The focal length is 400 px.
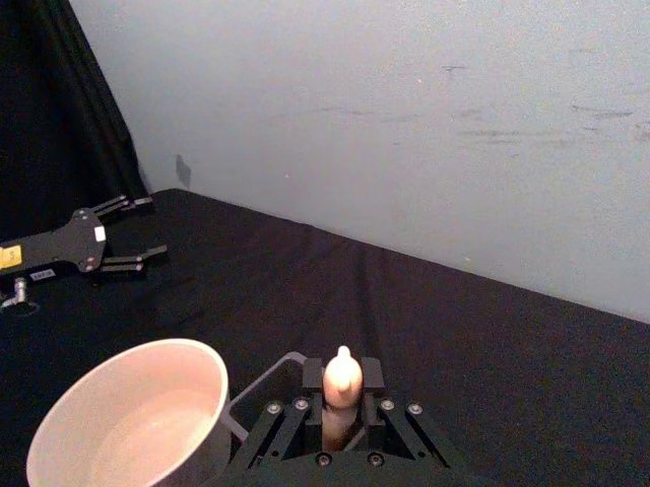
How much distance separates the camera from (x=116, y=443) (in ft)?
1.018

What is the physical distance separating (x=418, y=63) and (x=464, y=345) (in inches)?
10.62

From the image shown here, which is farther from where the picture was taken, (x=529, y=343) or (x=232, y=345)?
(x=232, y=345)

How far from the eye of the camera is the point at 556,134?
1.094ft

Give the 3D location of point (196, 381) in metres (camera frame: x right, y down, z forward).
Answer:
(-0.103, 0.113, 0.325)

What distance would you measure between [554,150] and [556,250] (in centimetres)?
9.8

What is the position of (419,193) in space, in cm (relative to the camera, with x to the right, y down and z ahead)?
(11.1, -5.8, 45.6)

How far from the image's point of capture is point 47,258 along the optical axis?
1.188ft

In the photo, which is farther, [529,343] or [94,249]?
[94,249]

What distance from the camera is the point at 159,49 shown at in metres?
0.679

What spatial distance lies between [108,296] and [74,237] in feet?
0.596

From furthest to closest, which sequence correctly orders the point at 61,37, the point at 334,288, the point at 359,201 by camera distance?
the point at 61,37 → the point at 359,201 → the point at 334,288

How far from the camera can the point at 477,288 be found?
422mm

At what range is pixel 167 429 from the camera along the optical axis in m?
0.322

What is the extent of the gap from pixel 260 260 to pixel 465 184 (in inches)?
11.23

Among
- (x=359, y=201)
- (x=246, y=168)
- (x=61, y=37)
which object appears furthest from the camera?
(x=61, y=37)

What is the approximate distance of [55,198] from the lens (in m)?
0.903

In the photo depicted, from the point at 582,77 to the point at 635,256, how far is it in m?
0.157

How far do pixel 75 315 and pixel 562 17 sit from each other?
599 mm

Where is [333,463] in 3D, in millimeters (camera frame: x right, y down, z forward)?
(3, 54, 97)

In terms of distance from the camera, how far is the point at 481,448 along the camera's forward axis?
0.917ft

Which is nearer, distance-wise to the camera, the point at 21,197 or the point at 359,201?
the point at 359,201

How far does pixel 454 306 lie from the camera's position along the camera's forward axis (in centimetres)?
40.5
